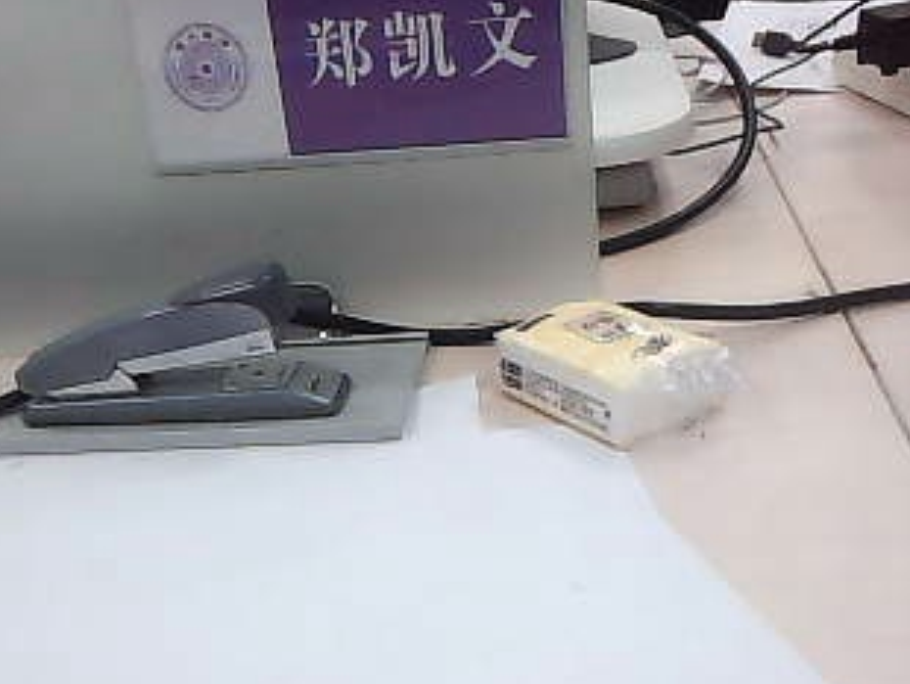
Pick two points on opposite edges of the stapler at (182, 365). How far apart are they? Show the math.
Actual span ≈ 5.2 cm
Endpoints: (179, 292), (185, 421)
Span in the image = √((185 − 179)² + (421 − 292)²) = 129 px
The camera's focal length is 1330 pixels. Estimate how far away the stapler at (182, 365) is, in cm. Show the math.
Depth = focal length × actual span ÷ span in the image = 1330 × 5.2 ÷ 129 = 53.6 cm
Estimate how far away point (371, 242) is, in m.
0.59
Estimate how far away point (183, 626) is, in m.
0.42
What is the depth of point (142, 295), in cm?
61.9
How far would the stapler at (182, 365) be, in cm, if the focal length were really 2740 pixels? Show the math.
Depth = focal length × actual span ÷ span in the image = 2740 × 5.2 ÷ 129 = 110.4 cm
